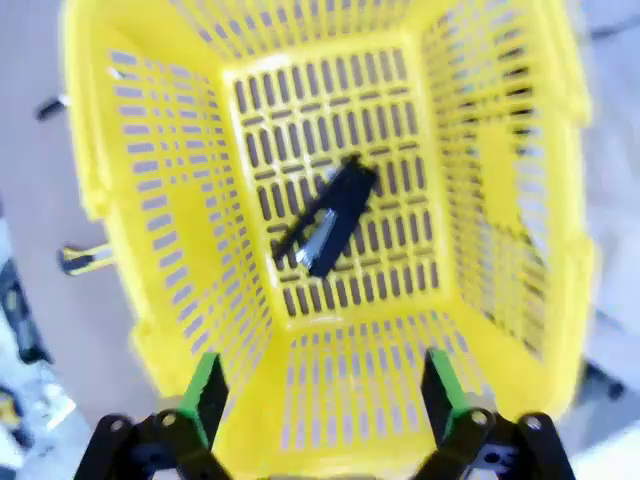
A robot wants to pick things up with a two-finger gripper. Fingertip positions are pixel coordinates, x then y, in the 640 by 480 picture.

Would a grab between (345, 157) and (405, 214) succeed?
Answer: No

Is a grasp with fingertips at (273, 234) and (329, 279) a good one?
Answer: No

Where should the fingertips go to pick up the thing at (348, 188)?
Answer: [[300, 195], [360, 239]]

